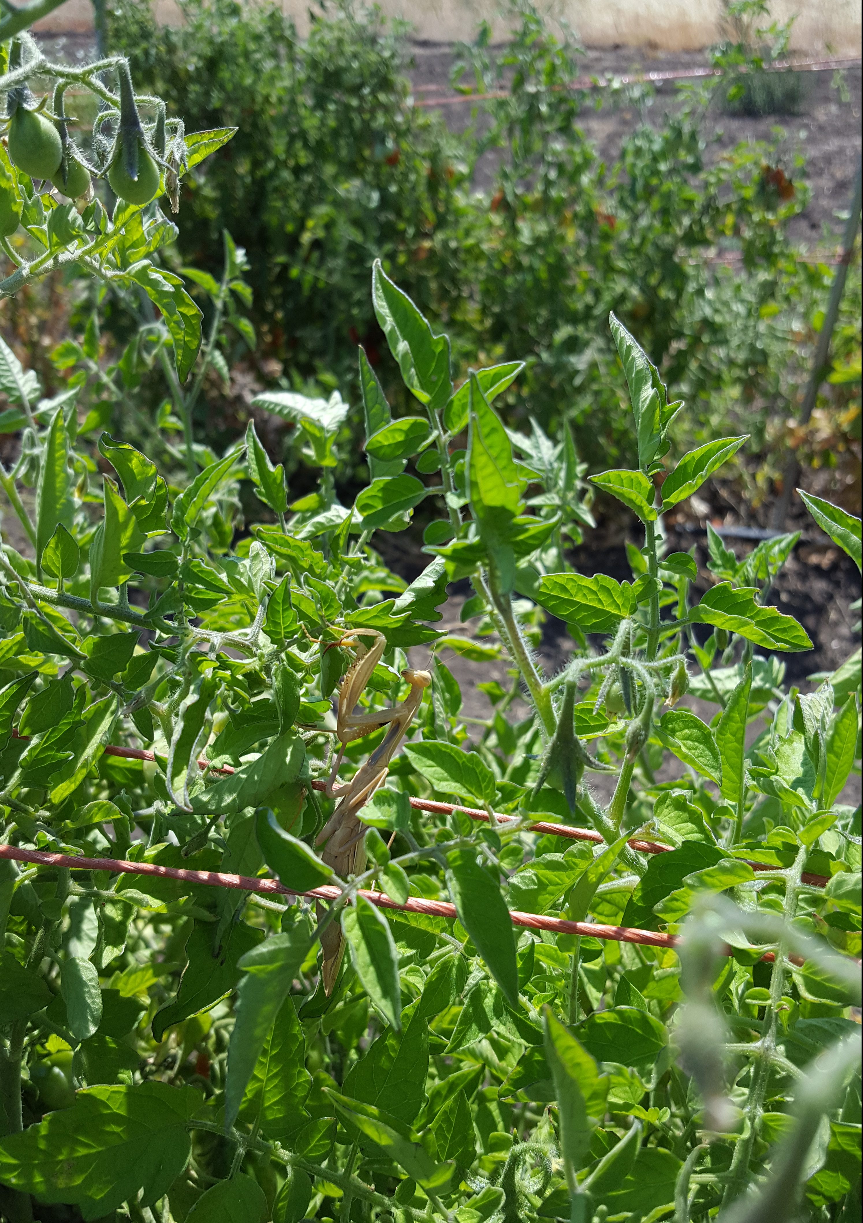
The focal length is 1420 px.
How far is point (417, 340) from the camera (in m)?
0.33
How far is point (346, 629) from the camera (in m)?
0.35
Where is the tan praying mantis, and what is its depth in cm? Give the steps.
Position in the image: (366, 776)
Opposite edges: (327, 993), (381, 634)
Span in the image = √((381 - 327)² + (993 - 634)²) = 363 px
Actual span ≈ 8.6 cm
Depth = focal length × actual span / span in the image = 1420 × 8.6 / 363 = 33.6 cm
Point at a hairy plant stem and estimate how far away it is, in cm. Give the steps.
Position in the image: (764, 1043)
Opposite edges: (727, 1205), (803, 845)
Span in the image = √((803 - 727)² + (1205 - 845)²) = 368 px
Actual span ≈ 7.9 cm
Depth = focal length × actual span / span in the image = 1420 × 7.9 / 368 = 30.5 cm
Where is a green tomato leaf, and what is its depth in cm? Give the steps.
Position in the image: (492, 484)
Opposite edges: (475, 374), (507, 592)
Span in the image = √((507 - 475)² + (592 - 374)²) = 220 px
Actual span ≈ 4.3 cm
Depth = focal length × actual span / span in the image = 1420 × 4.3 / 220 = 27.8 cm
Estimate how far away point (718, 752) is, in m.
0.34
